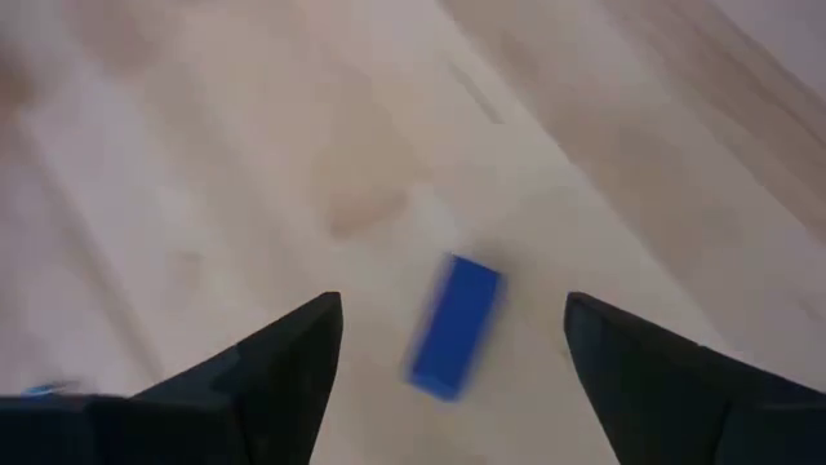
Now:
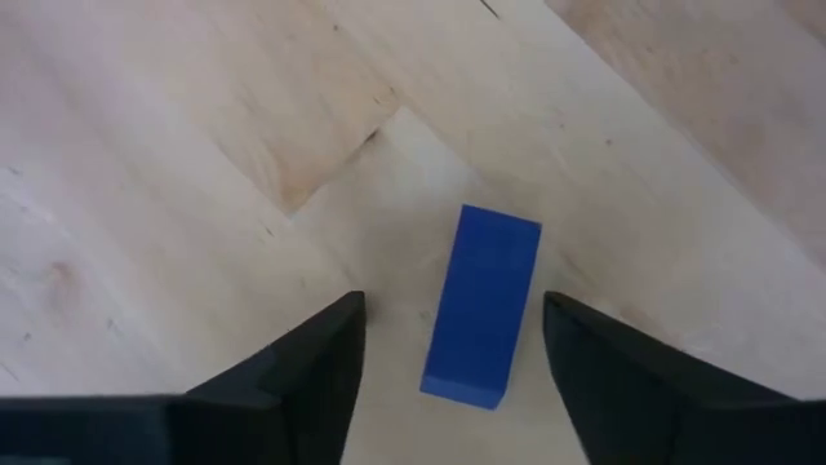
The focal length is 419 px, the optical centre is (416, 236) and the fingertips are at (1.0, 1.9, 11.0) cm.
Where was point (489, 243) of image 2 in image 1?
[466, 282]
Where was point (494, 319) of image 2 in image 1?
[459, 333]
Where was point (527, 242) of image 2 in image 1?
[489, 283]
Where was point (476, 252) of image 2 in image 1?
[454, 286]
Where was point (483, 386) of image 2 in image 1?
[446, 383]
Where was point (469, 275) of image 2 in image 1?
[446, 301]
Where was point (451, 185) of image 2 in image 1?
[447, 237]
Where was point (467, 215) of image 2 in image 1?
[451, 260]
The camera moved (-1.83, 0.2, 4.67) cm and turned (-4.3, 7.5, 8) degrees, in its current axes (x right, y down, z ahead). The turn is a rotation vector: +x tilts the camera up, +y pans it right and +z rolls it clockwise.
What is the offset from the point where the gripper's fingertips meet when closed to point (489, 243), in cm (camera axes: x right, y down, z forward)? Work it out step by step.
Same point in image 1: (466, 282)
Lens distortion: small
Without the rotation = (466, 282) rotated by (4.3, -7.5, -8) degrees = (415, 247)
Parallax in x = 415 - 489 = -74 px
Pixels from centre = 415 - 416 = -1 px
Depth = (focal length × move right - pixels from centre × move ahead) / parallax = (419 × (-1.83) - (-1) × 4.67) / (-74) = (-766.77 - (-4.67)) / (-74) = -762.1 / (-74) = 10.3 cm
Right of the camera = (x - centre x) × depth / focal length = (489 - 416) × 10.3 / 419 = 1.8 cm
Down from the camera = (y - centre y) × depth / focal length = (243 - 236) × 10.3 / 419 = 0.2 cm
Offset = (right, down, depth) - fingertips = (1.8, 0.2, 10.3) - (1.0, 1.9, 11.0) = (0.8, -1.7, -0.7) cm
Between the fingers? no
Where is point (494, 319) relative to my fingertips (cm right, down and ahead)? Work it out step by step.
Same point in image 1: (459, 333)
Lens distortion: small
Without the rotation = (459, 333) rotated by (4.3, -7.5, -8) degrees = (415, 297)
Parallax in x = 415 - 494 = -79 px
Pixels from centre = 415 - 416 = -1 px
Depth = (focal length × move right - pixels from centre × move ahead) / parallax = (419 × (-1.83) - (-1) × 4.67) / (-79) = (-766.77 - (-4.67)) / (-79) = -762.1 / (-79) = 9.6 cm
Right of the camera = (x - centre x) × depth / focal length = (494 - 416) × 9.6 / 419 = 1.8 cm
Down from the camera = (y - centre y) × depth / focal length = (319 - 236) × 9.6 / 419 = 1.9 cm
Offset = (right, down, depth) - fingertips = (1.8, 1.9, 9.6) - (1.0, 1.9, 11.0) = (0.8, 0.0, -1.4) cm
Between the fingers? yes
